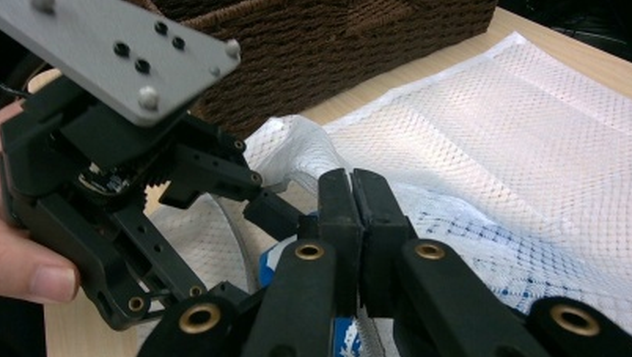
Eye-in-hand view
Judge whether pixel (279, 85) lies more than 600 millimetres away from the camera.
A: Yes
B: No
B: No
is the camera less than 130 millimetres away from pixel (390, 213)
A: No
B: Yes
B: Yes
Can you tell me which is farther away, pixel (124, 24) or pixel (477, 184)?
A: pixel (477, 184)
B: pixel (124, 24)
A: pixel (477, 184)
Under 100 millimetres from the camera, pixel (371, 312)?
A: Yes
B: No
A: Yes
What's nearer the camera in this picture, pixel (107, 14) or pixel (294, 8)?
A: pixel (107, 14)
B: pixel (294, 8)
A: pixel (107, 14)
